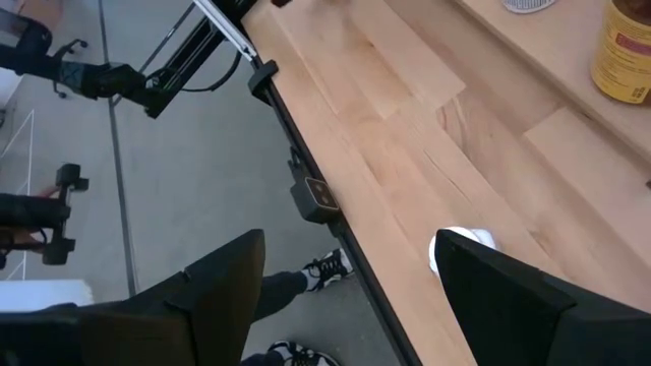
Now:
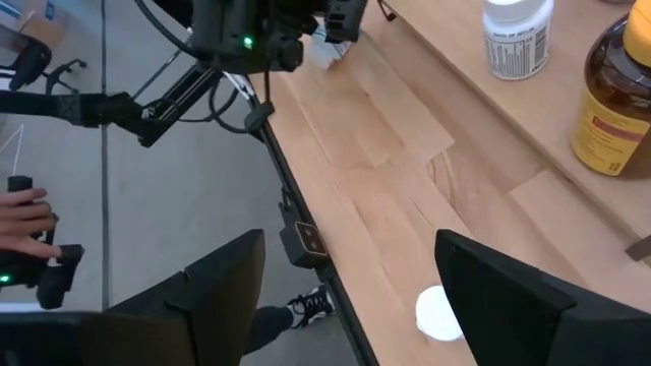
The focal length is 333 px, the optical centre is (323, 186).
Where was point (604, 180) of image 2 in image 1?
[627, 110]
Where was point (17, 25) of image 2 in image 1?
[15, 7]
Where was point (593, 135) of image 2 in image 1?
[616, 57]
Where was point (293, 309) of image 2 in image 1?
[308, 273]
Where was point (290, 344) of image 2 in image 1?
[307, 306]
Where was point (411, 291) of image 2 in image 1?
[424, 238]
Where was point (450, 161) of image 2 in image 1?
[461, 106]
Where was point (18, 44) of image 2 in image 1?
[18, 27]
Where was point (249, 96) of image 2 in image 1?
[252, 57]
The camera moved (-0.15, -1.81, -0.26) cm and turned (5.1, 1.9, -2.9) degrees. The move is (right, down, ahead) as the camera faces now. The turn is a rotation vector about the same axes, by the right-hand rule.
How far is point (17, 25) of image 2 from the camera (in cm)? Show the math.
Same point in image 1: (15, 7)
Lens distortion: small
Corrected for the turn = (15, 7) rotated by (-5.1, -1.9, 2.9) degrees = (17, 24)
Disparity in y = 24 − 25 = -1 px, too small to triangulate
Depth ≈ 394.8 cm
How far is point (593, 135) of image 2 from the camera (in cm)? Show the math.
Same point in image 1: (616, 57)
Lens distortion: small
Corrected for the turn = (616, 57) rotated by (-5.1, -1.9, 2.9) degrees = (594, 107)
Disparity in y = 107 − 135 = -28 px
Pixels from centre = 107 − 186 = -79 px
Depth = (focal length × move down − pixels from centre × move ahead) ÷ disparity = (333 × (-1.81) − (-79) × (-0.26)) ÷ (-28) = (-602.73 − 20.54) ÷ (-28) = -623.27 ÷ (-28) = 22.3 cm
